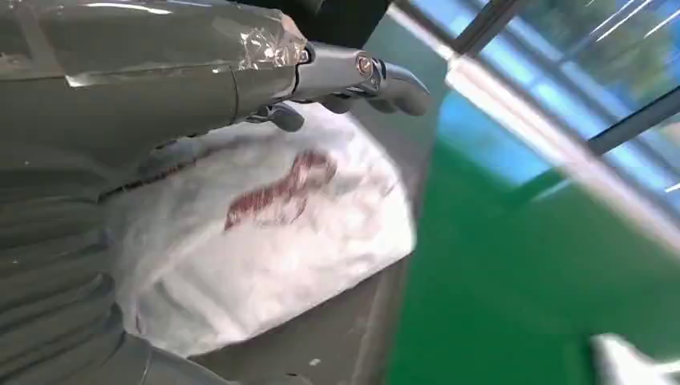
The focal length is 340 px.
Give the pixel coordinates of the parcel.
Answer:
(273, 233)

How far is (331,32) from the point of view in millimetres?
318

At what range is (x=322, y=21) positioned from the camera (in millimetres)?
314
